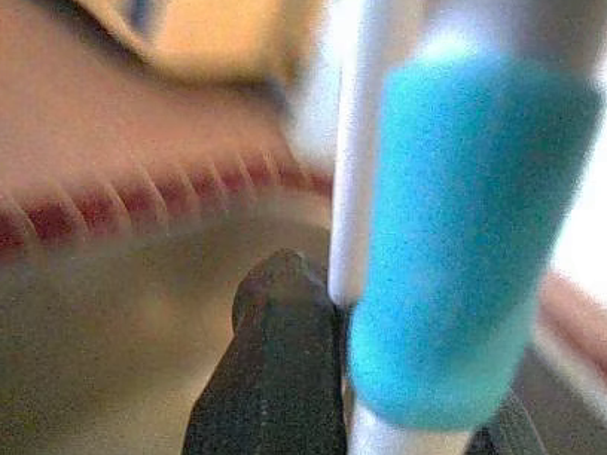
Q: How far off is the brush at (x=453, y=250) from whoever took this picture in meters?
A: 0.047 meters
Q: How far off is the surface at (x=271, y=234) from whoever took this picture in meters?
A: 0.294 meters
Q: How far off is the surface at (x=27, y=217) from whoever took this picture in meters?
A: 0.192 meters
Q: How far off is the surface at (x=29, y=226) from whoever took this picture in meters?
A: 0.191 meters
